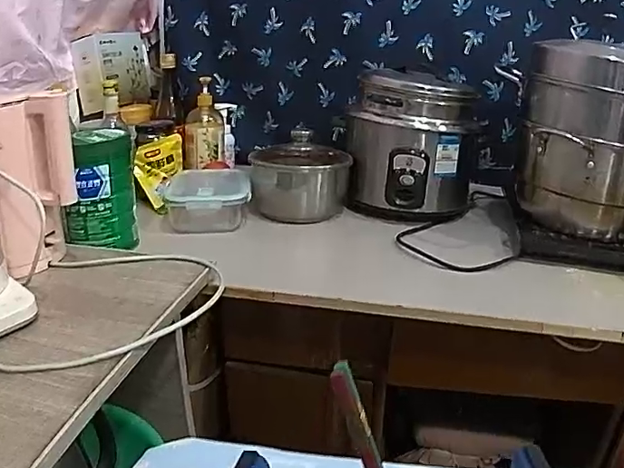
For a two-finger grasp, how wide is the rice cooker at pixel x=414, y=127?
9.2 inches.
